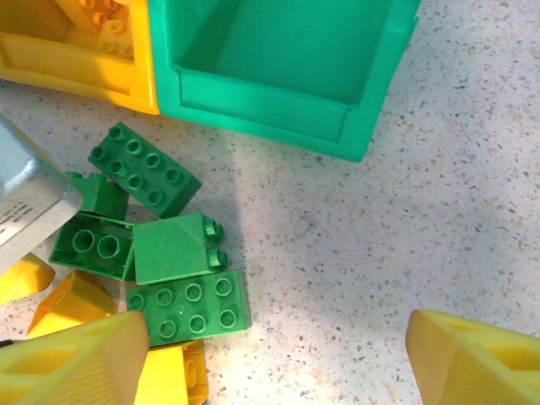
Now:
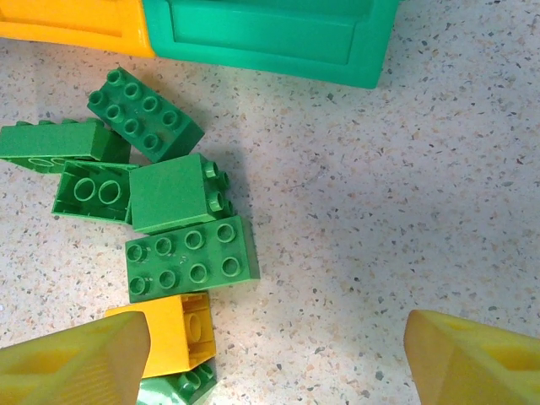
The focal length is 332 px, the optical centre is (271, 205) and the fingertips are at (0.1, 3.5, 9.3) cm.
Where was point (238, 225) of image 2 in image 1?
[235, 280]
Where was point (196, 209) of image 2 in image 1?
[197, 265]
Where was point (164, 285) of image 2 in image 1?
[165, 335]
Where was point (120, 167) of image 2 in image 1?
[123, 223]
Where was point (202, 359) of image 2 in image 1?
[198, 402]
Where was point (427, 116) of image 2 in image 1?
[403, 183]
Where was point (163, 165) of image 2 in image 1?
[167, 222]
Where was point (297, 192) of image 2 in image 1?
[287, 246]
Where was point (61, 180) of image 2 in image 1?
[60, 230]
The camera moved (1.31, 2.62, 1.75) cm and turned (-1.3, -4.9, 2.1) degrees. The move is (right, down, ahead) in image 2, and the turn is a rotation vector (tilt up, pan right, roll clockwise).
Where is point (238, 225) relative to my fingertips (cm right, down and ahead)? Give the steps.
Same point in image 1: (235, 280)
Lens distortion: small
Without the rotation = (235, 280) rotated by (1.3, 4.9, -2.1) degrees = (266, 272)
Shift in y = 272 - 225 = 47 px
Pixels from centre = 272 - 205 = 67 px
Depth = (focal length · move down - pixels from centre · move ahead) / shift = (332 · 2.62 - 67 · 1.75) / 47 = (869.84 - 117.25) / 47 = 752.59 / 47 = 16.0 cm
Right of the camera = (x - centre x) · depth / focal length = (238 - 271) · 16.0 / 332 = -1.6 cm
Down from the camera = (y - centre y) · depth / focal length = (225 - 205) · 16.0 / 332 = 1.0 cm
Offset = (right, down, depth) - fingertips = (-1.6, 1.0, 16.0) - (0.1, 3.5, 9.3) = (-1.7, -2.5, 6.7) cm
Between the fingers? no
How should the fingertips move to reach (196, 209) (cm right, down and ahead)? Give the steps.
Same point in image 1: (197, 265)
Lens distortion: small
Without the rotation = (197, 265) rotated by (1.3, 4.9, -2.1) degrees = (229, 259)
Shift in y = 259 - 209 = 50 px
Pixels from centre = 259 - 205 = 54 px
Depth = (focal length · move down - pixels from centre · move ahead) / shift = (332 · 2.62 - 54 · 1.75) / 50 = (869.84 - 94.5) / 50 = 775.34 / 50 = 15.5 cm
Right of the camera = (x - centre x) · depth / focal length = (196 - 271) · 15.5 / 332 = -3.5 cm
Down from the camera = (y - centre y) · depth / focal length = (209 - 205) · 15.5 / 332 = 0.2 cm
Offset = (right, down, depth) - fingertips = (-3.5, 0.2, 15.5) - (0.1, 3.5, 9.3) = (-3.6, -3.3, 6.2) cm
Between the fingers? no
